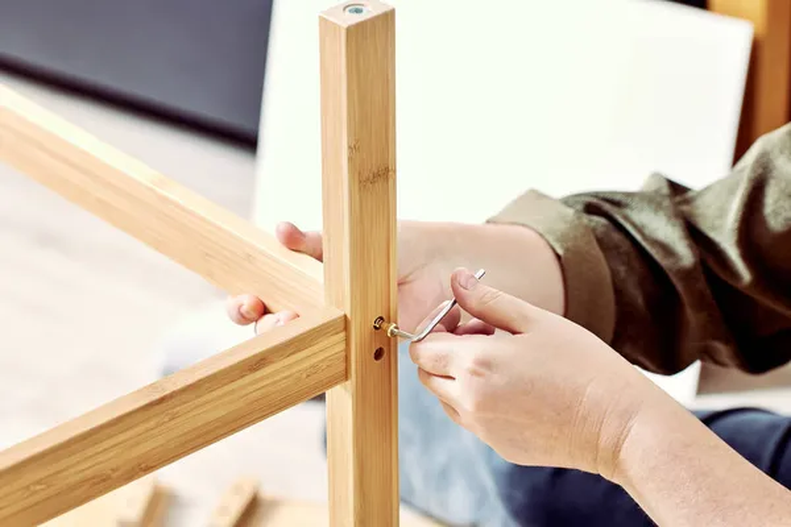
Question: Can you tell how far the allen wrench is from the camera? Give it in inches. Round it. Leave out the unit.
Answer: 38

